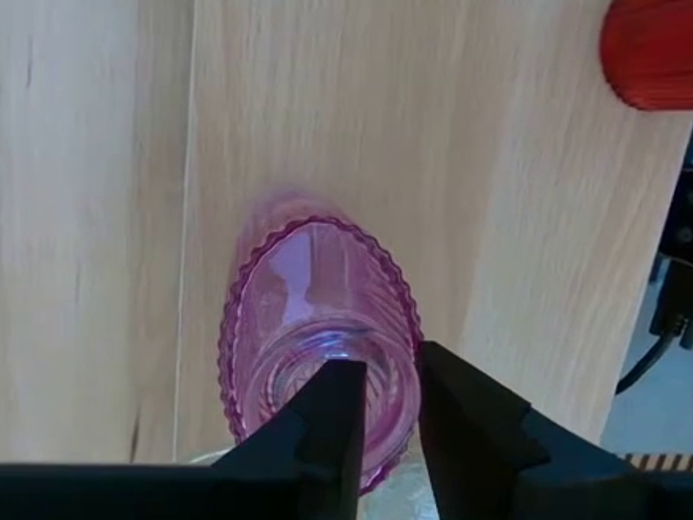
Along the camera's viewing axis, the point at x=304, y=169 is 17.4 centimetres out.
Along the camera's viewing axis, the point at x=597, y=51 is 19.0 centimetres out.
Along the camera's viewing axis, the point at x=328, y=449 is 6.1 centimetres out.
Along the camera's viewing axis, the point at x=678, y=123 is 20.7 centimetres out.
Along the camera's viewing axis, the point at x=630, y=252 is 21.9 centimetres out.
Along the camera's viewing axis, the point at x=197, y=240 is 17.1 centimetres out.
